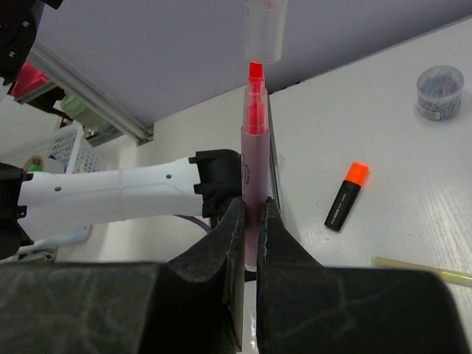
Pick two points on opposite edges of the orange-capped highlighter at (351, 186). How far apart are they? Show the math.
Actual size ≈ 10.5 cm
Opposite edges: (330, 228), (363, 164)
Apparent size = sqrt((363 - 330)^2 + (228 - 164)^2) = 72 px
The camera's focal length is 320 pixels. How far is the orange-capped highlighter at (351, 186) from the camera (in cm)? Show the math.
Depth = focal length * actual size / apparent size = 320 * 10.5 / 72 = 46.7 cm
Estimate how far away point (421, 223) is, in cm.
41.4
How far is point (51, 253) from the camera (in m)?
0.68
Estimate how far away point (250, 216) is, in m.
0.12
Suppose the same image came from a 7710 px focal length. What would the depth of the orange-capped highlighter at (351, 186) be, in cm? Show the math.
Depth = focal length * actual size / apparent size = 7710 * 10.5 / 72 = 1124.4 cm
